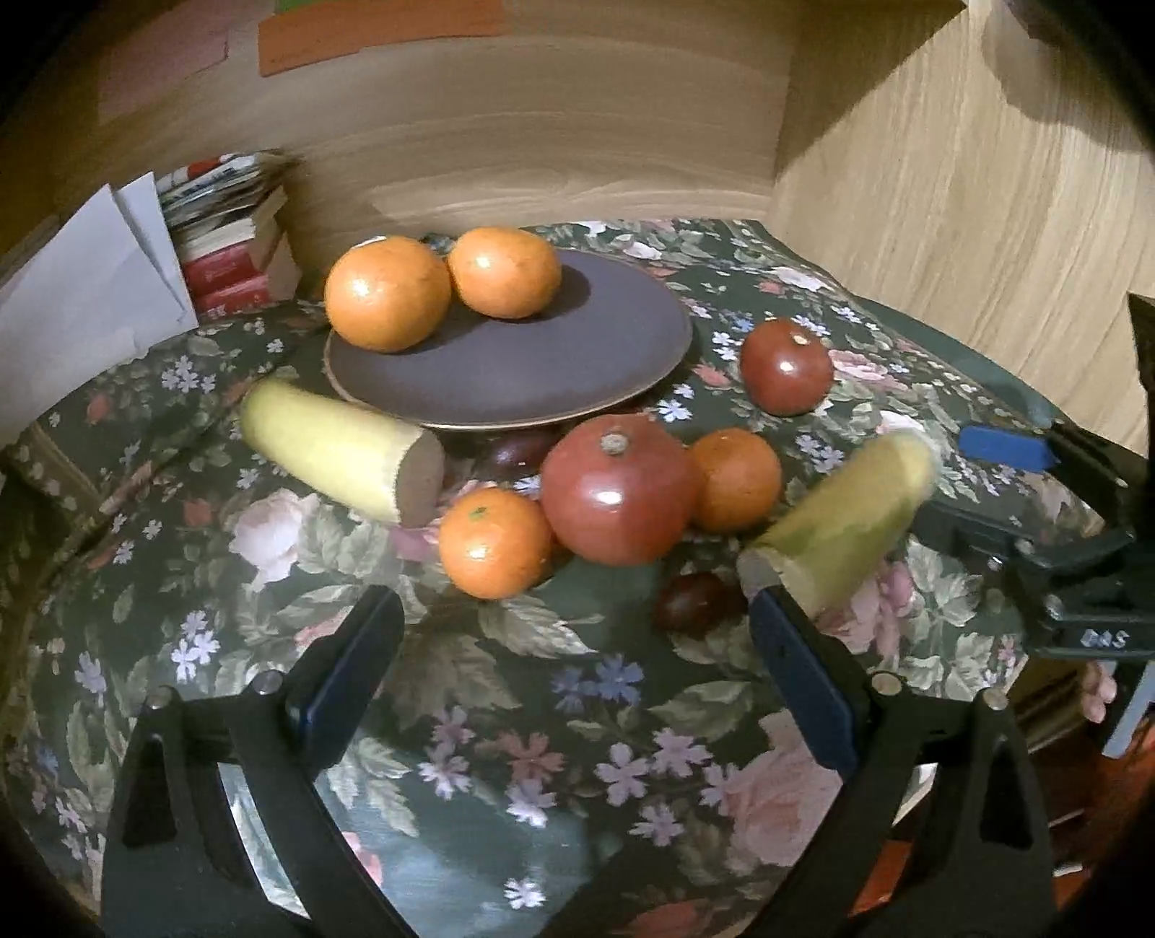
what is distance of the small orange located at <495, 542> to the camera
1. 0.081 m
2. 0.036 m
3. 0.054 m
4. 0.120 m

4

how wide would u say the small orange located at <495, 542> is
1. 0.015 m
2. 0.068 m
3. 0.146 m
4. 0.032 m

4

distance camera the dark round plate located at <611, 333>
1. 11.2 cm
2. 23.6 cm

2

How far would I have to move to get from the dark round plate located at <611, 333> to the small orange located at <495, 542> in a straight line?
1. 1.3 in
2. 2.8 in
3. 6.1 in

3

